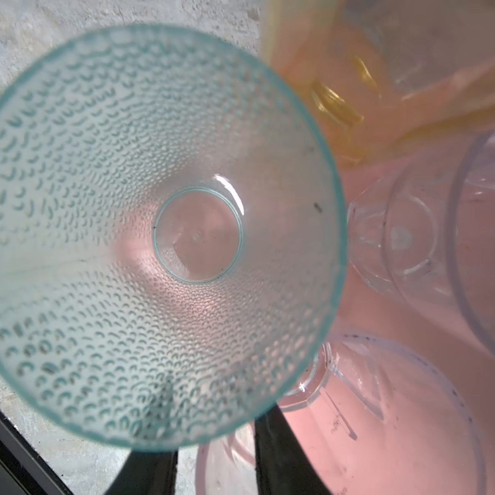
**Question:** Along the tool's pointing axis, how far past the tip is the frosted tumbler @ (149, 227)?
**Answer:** 8.6 centimetres

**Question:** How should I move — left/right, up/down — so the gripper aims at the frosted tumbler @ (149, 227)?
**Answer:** left by 3.6 centimetres, up by 2.4 centimetres

